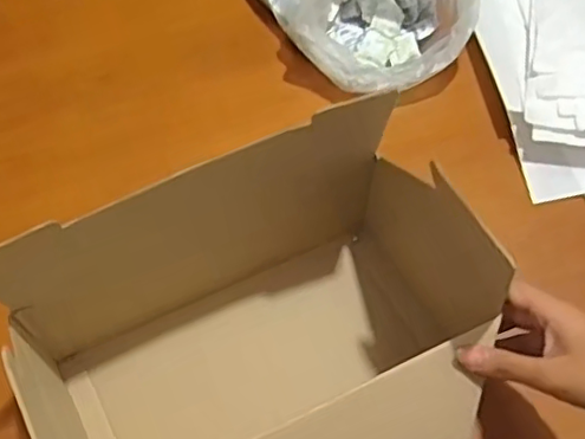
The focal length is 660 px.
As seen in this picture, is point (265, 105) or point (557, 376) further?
point (265, 105)

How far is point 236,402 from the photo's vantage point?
49.0cm

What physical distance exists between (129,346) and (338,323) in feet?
0.552

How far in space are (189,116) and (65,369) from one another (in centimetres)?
26.9

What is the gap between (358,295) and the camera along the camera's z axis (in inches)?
21.15

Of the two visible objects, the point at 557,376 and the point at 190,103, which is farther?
the point at 190,103

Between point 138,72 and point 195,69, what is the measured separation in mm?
56

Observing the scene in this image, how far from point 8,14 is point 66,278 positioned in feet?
1.063

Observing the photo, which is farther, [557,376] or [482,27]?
[482,27]

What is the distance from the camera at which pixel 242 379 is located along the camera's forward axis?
503mm

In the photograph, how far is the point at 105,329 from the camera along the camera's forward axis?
51.6 cm

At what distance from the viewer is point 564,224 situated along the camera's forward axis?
58.5cm

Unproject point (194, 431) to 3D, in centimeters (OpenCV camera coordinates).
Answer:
(-7.4, 15.9, 47.9)

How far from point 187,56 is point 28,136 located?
0.569 feet

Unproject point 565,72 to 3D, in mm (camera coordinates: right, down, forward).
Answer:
(231, -122, 600)

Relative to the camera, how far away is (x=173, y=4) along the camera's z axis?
69.6cm

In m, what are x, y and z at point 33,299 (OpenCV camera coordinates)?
(-0.197, 0.061, 0.488)

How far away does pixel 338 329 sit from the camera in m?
0.517

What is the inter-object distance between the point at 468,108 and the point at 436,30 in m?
0.082

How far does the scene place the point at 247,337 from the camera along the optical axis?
517 mm

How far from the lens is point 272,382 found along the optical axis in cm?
49.7
